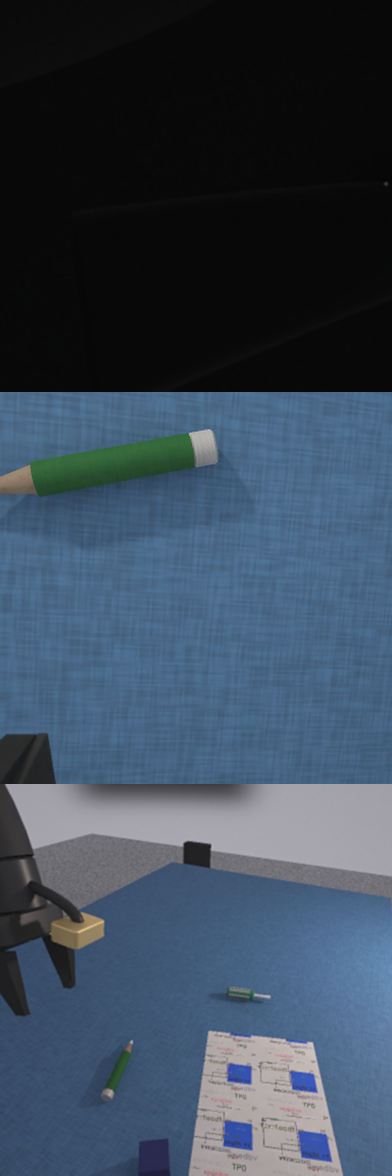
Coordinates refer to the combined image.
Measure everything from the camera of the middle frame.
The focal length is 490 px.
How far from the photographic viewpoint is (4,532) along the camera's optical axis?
0.262 m

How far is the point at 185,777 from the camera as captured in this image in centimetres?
30.4

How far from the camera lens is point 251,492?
27.3 centimetres

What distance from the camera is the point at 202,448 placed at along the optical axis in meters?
0.247

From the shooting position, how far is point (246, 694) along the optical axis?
298 millimetres

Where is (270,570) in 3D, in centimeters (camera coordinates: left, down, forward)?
(-4.4, -1.1, 28.4)

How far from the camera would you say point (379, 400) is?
27.1 cm

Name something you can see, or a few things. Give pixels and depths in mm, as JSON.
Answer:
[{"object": "marker", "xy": [108, 466], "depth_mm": 244}]

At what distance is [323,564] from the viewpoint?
0.287m

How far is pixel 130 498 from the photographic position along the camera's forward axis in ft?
0.873
